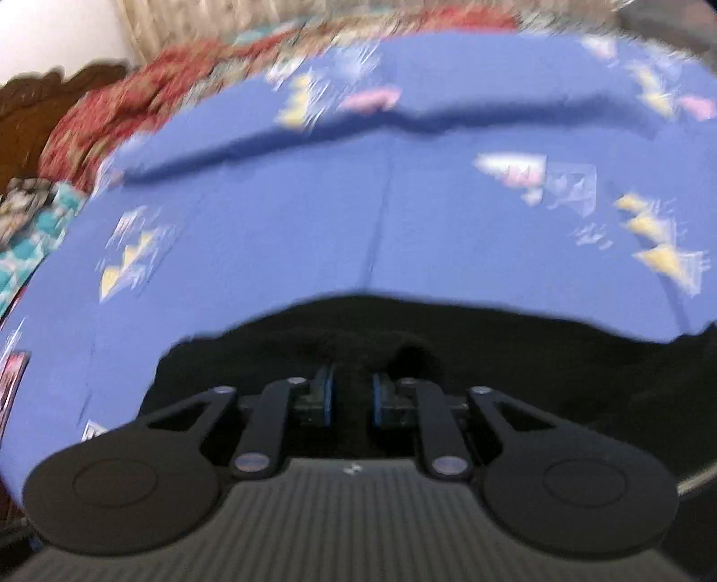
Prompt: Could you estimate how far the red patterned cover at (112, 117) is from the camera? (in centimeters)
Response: 58.5 centimeters

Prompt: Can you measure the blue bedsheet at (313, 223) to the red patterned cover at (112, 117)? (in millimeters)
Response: 714 millimeters

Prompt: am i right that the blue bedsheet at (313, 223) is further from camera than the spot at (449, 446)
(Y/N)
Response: Y

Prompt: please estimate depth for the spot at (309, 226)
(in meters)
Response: 0.342 meters

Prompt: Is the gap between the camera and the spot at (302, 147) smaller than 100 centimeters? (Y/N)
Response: Y

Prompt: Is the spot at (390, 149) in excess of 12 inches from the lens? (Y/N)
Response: Y

